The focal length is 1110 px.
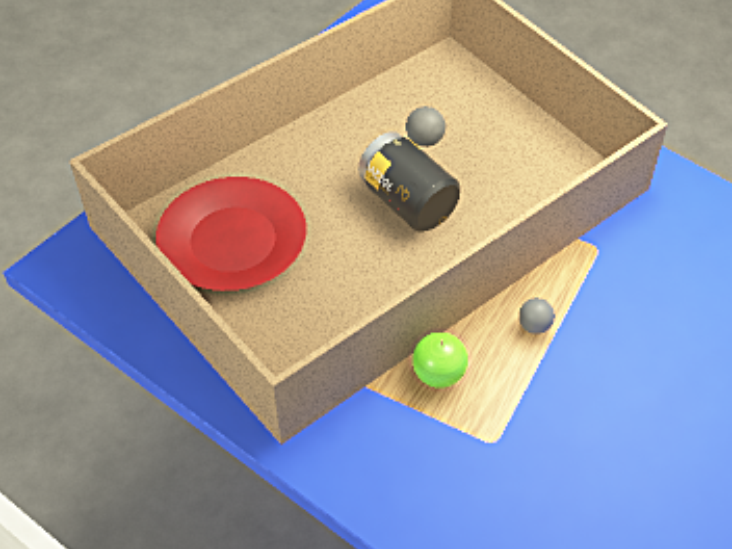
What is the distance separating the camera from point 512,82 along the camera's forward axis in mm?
1570

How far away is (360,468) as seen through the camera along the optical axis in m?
1.21

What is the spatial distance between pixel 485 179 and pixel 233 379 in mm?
444

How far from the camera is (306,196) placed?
1.45 metres

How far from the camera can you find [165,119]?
1.37 meters

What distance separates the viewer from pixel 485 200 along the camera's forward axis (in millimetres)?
1441

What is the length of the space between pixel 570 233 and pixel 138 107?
4.358ft

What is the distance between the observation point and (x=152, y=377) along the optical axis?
128.4 centimetres

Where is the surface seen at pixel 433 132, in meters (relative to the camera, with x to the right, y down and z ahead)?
(0.084, -0.177, 1.383)

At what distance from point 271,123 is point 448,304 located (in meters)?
0.40

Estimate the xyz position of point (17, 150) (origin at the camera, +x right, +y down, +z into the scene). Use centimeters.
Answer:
(-71.4, -25.4, 235.8)

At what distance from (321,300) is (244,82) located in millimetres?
300

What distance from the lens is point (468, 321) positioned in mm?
1327

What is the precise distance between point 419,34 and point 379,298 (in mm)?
447

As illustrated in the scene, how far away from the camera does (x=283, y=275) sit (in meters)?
1.37

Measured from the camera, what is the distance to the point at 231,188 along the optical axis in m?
1.44

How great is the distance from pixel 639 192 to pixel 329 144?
41.7cm

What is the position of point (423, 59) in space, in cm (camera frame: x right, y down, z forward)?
(8.3, -31.1, 160.8)
